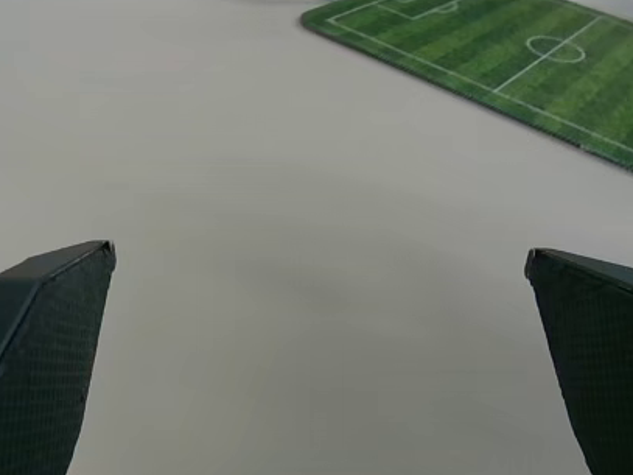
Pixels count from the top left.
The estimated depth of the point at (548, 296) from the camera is 10 cm.
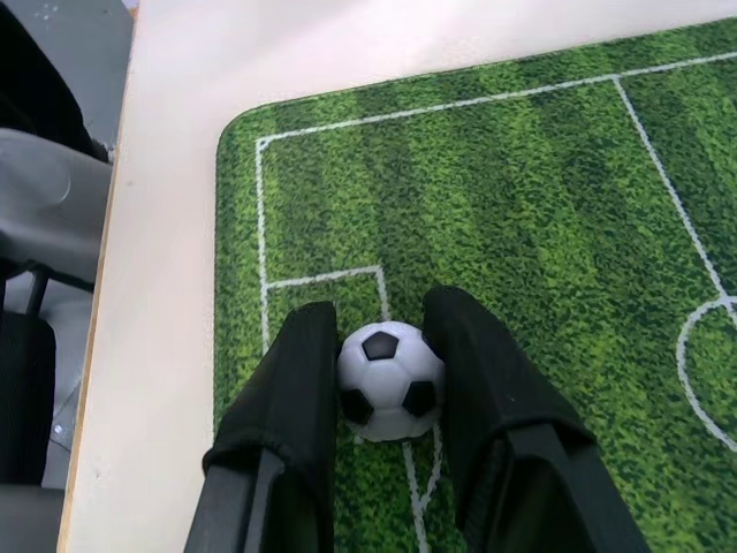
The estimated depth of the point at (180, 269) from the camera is 13 cm.
